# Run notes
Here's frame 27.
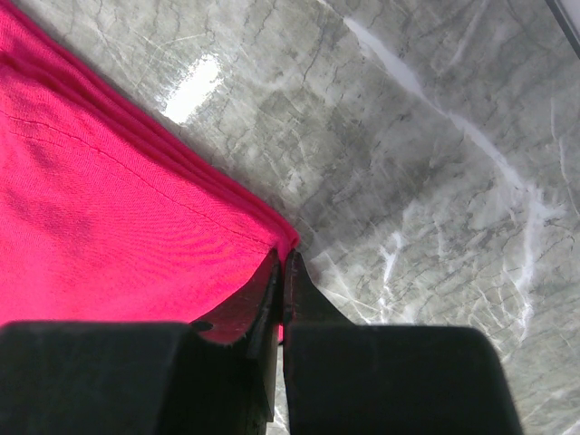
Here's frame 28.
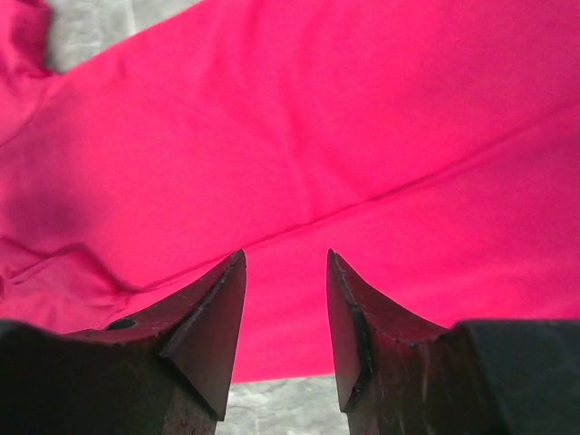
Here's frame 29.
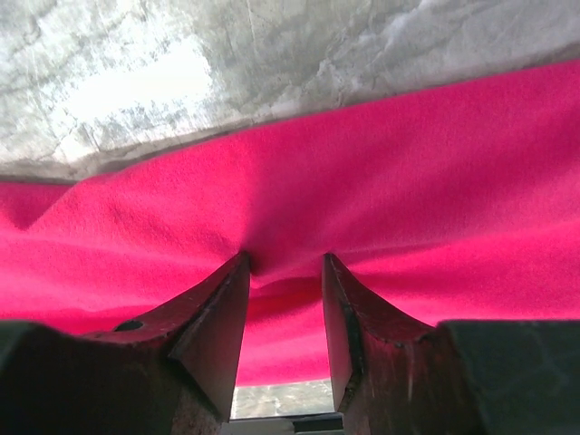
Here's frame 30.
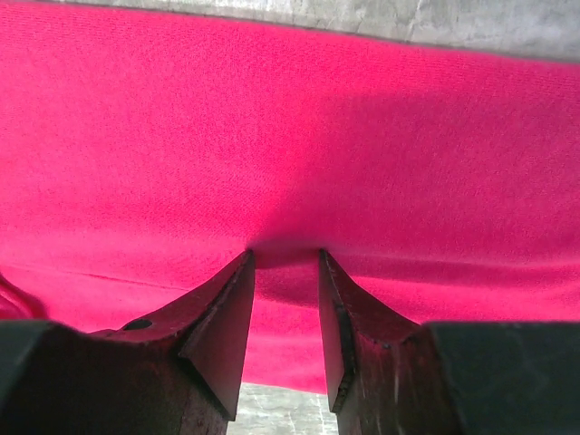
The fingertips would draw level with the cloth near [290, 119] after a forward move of 1.5 centimeters.
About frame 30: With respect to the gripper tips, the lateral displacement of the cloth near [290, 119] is 0.3 centimeters right.
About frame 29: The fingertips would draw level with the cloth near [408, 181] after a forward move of 0.6 centimeters.
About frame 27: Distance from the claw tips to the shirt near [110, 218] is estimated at 7.2 centimeters.
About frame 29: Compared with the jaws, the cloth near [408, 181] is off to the right.
